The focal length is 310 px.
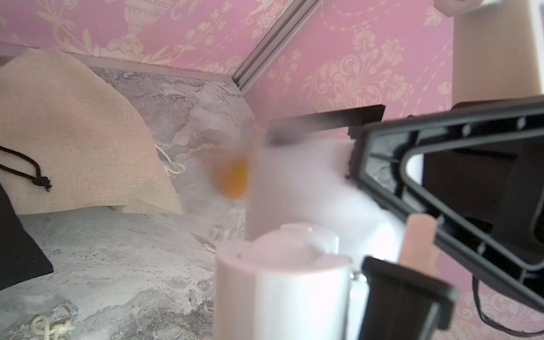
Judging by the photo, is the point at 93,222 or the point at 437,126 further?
the point at 93,222

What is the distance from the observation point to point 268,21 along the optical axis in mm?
730

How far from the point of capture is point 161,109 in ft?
1.816

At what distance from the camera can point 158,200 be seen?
0.391m

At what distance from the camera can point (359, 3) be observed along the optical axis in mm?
681

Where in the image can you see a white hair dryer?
(278, 316)

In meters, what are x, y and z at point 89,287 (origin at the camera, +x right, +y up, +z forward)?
(-0.194, -0.118, 0.324)

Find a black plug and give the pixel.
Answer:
(403, 312)

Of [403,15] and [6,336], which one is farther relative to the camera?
[403,15]

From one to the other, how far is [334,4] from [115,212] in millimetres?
596

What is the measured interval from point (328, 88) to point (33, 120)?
56.8cm

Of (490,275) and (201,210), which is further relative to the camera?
(201,210)

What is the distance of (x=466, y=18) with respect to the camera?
15.9 cm

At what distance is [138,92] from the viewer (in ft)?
1.767

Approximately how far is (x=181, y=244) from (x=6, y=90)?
24.7 centimetres

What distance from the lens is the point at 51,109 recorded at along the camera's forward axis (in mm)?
339

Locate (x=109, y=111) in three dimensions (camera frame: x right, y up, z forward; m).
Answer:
(-0.194, 0.063, 0.384)

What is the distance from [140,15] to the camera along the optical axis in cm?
52.8

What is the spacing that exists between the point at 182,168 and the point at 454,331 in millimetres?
653
